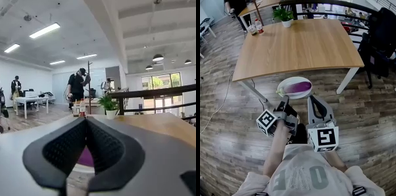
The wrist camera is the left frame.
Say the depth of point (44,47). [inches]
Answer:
181.8 in.
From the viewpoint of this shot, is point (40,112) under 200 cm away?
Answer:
No.
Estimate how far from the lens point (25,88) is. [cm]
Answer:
510.6 cm.
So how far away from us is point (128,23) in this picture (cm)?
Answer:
319.6 cm.
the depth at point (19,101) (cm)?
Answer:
303.7 cm.
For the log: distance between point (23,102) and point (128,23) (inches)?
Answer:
197.8 in.
